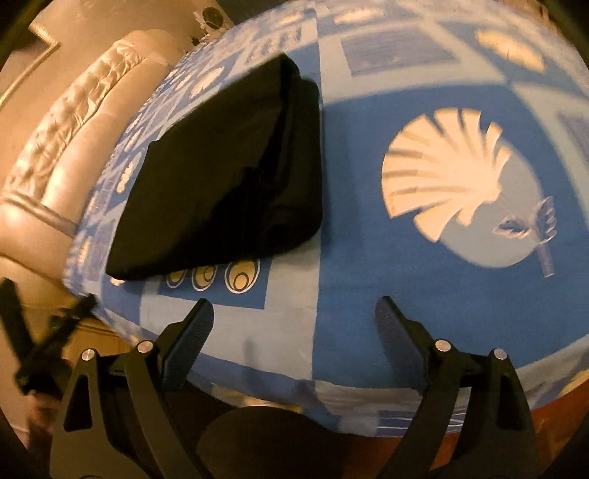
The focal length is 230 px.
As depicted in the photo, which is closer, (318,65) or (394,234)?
(394,234)

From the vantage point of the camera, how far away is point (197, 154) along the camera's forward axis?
0.168 meters

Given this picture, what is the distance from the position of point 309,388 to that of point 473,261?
12.3 cm

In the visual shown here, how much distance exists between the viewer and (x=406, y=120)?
15.3cm

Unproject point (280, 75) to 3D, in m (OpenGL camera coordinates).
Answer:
(-0.011, 0.132, -0.152)

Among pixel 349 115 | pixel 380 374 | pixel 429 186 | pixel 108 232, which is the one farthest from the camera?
pixel 108 232

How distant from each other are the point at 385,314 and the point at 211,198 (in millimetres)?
118

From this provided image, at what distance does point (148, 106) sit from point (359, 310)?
1304 mm

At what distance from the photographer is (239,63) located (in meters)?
0.411

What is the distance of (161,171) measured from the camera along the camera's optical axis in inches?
8.03

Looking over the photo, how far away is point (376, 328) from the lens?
0.371ft

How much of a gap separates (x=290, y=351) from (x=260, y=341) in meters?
0.023

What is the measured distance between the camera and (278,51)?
345 millimetres

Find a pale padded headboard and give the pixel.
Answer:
(55, 147)

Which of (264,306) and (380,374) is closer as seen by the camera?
(380,374)

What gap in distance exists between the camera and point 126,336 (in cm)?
22.4

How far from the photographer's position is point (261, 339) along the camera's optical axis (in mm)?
140

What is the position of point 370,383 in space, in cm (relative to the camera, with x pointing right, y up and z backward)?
(4.3, -8.2, -10.1)
